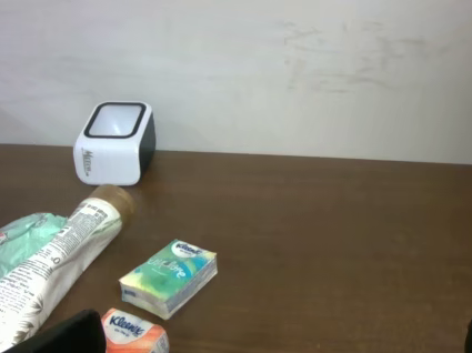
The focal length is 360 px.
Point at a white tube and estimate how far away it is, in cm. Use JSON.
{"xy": [1, 316], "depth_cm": 26.5}
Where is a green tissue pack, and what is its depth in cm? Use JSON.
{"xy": [159, 286], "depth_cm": 30.4}
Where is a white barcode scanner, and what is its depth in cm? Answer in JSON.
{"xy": [114, 145], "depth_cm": 48.8}
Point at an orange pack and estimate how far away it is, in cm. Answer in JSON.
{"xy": [137, 339], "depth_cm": 26.3}
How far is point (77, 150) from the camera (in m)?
0.488
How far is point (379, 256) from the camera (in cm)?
39.4
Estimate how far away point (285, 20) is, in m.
0.529
